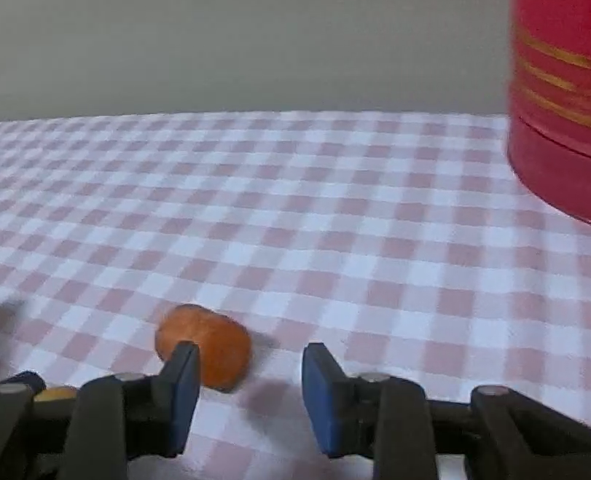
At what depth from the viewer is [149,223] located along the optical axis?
29.3 cm

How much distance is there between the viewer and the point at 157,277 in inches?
9.93

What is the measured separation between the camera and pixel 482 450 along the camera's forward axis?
79 mm

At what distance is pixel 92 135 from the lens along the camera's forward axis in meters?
0.415

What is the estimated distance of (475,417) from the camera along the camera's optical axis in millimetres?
86

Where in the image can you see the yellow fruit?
(57, 392)

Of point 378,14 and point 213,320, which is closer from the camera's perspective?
point 213,320

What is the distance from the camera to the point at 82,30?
44.6cm

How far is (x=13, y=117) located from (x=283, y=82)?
1.129ft

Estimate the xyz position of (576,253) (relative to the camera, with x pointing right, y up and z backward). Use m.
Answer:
(0.125, -0.007, -0.219)

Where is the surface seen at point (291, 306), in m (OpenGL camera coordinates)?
(-0.001, -0.027, -0.224)

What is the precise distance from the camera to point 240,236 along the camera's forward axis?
27.1 centimetres

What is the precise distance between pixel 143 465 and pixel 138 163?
23.6cm

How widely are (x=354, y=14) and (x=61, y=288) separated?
0.264m

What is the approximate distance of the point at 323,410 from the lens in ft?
0.341

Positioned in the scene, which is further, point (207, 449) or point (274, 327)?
point (274, 327)

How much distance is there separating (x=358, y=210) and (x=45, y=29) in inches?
15.03

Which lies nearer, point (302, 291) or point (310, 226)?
point (302, 291)
